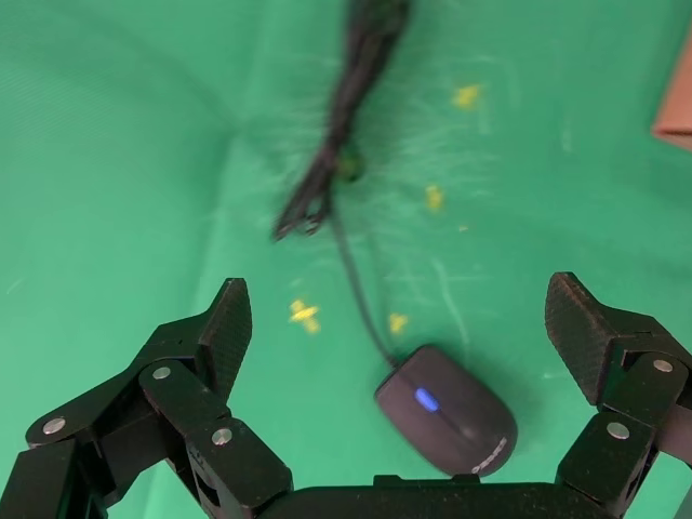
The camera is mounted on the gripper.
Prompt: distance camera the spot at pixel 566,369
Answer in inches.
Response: approximately 12.9 inches

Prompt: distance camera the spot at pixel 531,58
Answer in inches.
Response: approximately 10.3 inches

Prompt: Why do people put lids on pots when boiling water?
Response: A lid traps heat, so the water boils faster.

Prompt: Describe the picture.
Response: An open black gripper is over a dark wired computer mouse on a green surface with small yellow marks, with a bundled cable above and part of a brownish object at the right edge.

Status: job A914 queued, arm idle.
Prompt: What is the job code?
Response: A914

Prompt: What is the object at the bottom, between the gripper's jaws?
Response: A computer mouse

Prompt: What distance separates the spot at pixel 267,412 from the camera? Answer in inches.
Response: approximately 11.1 inches

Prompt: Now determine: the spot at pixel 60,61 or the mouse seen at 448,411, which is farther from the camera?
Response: the mouse seen at 448,411

